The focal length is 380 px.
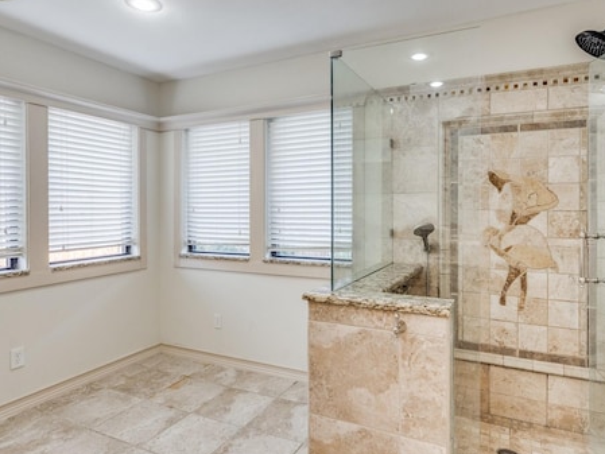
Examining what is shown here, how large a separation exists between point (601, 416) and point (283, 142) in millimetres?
2642

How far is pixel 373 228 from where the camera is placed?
2.17m

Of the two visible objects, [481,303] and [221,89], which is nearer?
[481,303]

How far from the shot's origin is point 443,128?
212 centimetres

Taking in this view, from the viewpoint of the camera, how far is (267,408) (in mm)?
2563

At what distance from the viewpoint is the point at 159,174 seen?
11.7 ft

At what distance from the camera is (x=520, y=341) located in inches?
87.6

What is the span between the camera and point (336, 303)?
155cm

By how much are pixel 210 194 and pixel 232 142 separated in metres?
0.51

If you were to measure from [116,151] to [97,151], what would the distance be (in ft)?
0.57

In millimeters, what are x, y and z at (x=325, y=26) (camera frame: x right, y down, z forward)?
(150, -1285, 2344)

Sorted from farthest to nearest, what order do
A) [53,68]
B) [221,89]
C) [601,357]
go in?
1. [221,89]
2. [53,68]
3. [601,357]

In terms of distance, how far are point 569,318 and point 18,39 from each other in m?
3.83

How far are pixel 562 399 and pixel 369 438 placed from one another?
1.40m

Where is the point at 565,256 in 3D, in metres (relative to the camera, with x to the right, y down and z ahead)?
(1.51, 0.17, 2.09)

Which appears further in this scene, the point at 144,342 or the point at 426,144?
the point at 144,342

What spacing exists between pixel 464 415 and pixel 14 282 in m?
2.78

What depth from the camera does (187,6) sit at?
6.99ft

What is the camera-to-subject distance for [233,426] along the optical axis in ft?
7.75

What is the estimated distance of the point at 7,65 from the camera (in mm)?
2464

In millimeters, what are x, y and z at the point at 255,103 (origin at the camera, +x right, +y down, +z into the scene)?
(-374, -1004, 3017)

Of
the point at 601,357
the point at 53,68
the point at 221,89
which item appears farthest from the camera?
the point at 221,89

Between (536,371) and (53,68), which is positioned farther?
(53,68)
